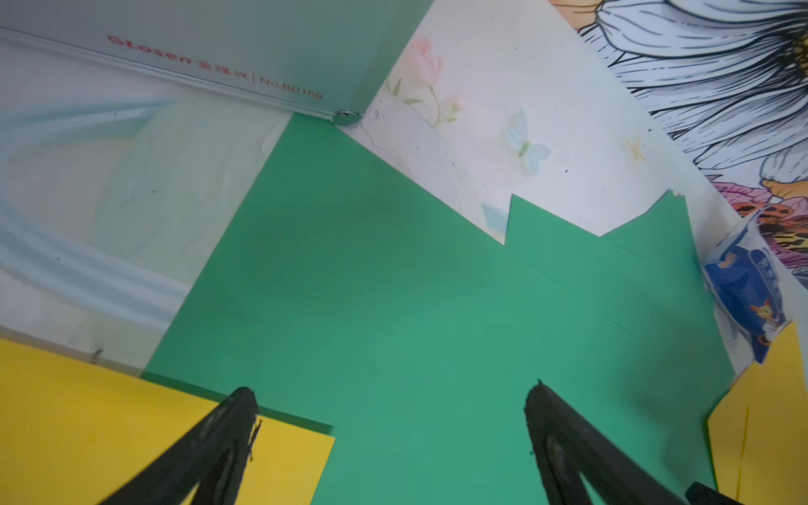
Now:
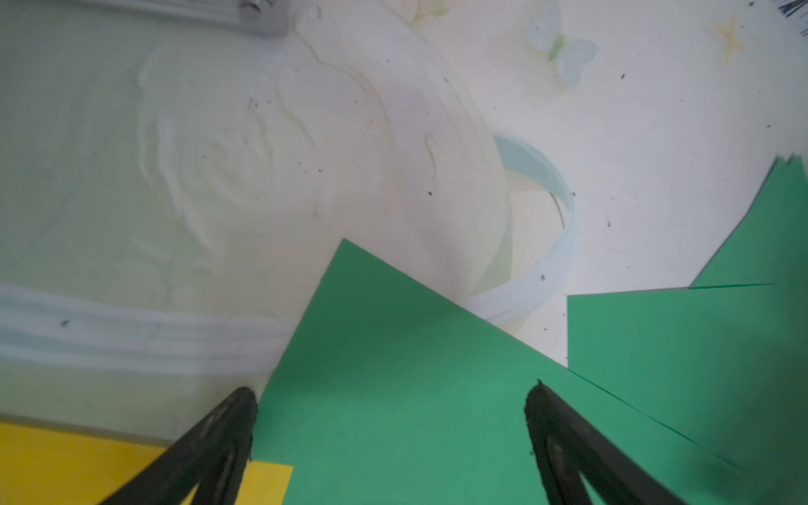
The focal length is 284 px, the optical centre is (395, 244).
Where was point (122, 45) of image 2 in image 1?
[255, 125]
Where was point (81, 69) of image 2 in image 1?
[228, 139]
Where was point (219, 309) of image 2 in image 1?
[296, 307]
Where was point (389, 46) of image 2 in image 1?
[419, 139]
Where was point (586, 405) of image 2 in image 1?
hidden
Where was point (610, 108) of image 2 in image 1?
[558, 191]
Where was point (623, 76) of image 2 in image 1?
[566, 170]
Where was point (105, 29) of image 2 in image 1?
[246, 115]
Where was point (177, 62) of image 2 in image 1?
[287, 139]
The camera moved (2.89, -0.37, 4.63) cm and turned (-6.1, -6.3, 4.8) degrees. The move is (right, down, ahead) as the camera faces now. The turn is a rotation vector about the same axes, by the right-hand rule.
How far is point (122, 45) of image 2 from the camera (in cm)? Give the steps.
Same point in image 1: (255, 125)
Lens distortion: small, but non-square pixels can throw off triangulation
Estimated depth: about 8.8 cm
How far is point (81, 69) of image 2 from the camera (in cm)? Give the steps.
Same point in image 1: (228, 139)
Lens distortion: small, but non-square pixels can throw off triangulation
Estimated depth: about 8.5 cm
